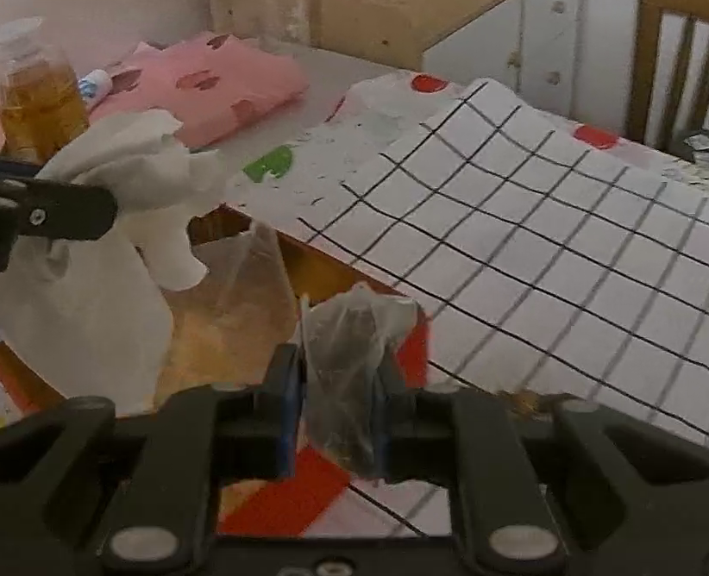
what is distance of pixel (253,136) to the camera
a. 29 centimetres
b. 60 centimetres
c. 42 centimetres
d. 20 centimetres

b

Any idea how far pixel (73,322) is from pixel (8,230)?
a. 9 centimetres
b. 17 centimetres

a

Which of pixel (73,322) or pixel (112,545) is the shorter distance from the camera?
a. pixel (112,545)
b. pixel (73,322)

a

the depth at pixel (580,209)?
a. 209 centimetres
b. 49 centimetres
c. 24 centimetres
d. 101 centimetres

b

camera distance: pixel (536,212) less than pixel (8,230)?
a. No
b. Yes

a

Please report the distance between the lens and pixel (544,516).
a. 6 centimetres
b. 4 centimetres

a

If you stretched a string from pixel (253,136) straight to pixel (544,516), how long would it be?
a. 57 centimetres
b. 81 centimetres

a

